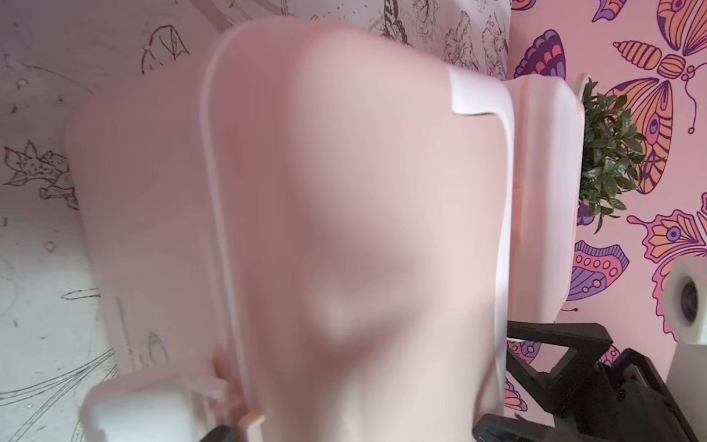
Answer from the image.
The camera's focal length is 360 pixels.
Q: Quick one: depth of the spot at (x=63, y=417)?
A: 17.8 centimeters
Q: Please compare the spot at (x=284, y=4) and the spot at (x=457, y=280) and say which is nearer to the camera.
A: the spot at (x=457, y=280)
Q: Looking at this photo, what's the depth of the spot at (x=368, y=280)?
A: 9.8 centimeters
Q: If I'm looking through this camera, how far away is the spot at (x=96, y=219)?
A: 16.2 centimeters
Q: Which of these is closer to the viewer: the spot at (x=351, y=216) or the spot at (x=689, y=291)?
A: the spot at (x=351, y=216)
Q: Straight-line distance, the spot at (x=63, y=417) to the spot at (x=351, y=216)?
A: 18.2 centimeters
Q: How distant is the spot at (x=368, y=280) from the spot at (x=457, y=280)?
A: 5.2 centimeters
